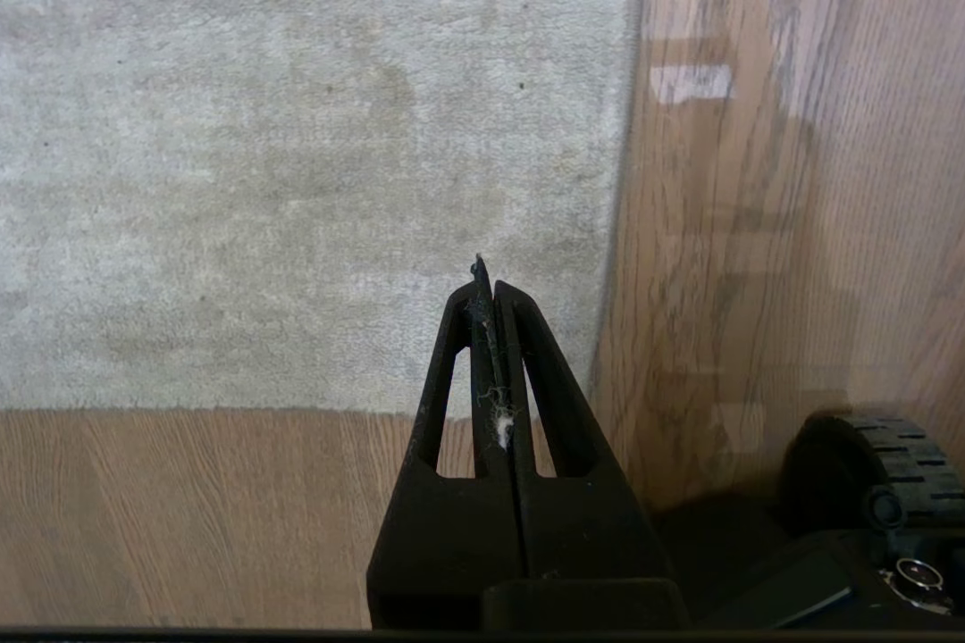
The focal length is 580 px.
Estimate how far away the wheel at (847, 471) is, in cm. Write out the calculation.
Real size ≈ 13.3 cm
Edge pixels: (781, 474), (952, 468)
Size in the image = √((952 - 781)² + (474 - 468)²) = 171 px
Depth = focal length · real size / size in the image = 580 · 13.3 / 171 = 45.1 cm
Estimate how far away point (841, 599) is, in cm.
32.0
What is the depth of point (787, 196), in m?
0.449
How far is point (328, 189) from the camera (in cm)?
45.0
